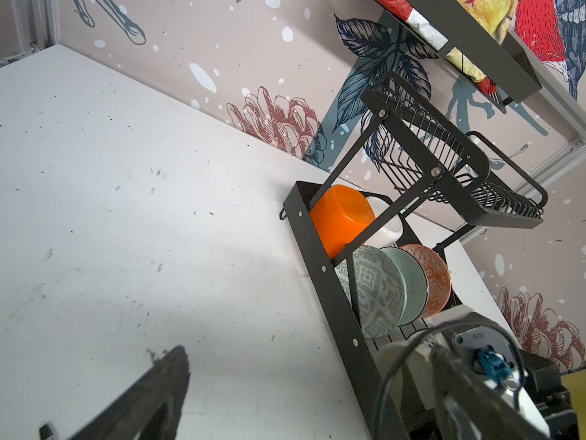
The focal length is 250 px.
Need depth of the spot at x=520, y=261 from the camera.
69.7 centimeters.
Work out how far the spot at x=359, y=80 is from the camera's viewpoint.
55.2 centimeters.
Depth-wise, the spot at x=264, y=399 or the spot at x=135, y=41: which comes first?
The spot at x=264, y=399.
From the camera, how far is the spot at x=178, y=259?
32.2 centimeters.
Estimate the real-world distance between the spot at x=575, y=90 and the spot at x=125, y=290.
97.3 centimeters.
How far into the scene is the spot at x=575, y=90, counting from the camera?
55.0 centimeters.
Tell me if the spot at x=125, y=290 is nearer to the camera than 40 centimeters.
Yes.
